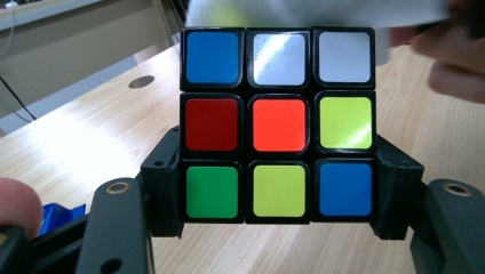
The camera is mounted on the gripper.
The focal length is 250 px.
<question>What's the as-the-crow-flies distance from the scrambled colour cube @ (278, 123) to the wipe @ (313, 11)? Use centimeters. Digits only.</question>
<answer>3.7</answer>
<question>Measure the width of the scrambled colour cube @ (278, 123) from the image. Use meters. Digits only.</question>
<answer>0.063</answer>
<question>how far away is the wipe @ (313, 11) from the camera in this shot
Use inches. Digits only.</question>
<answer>3.1</answer>
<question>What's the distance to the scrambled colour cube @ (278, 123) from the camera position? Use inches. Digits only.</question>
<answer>3.1</answer>
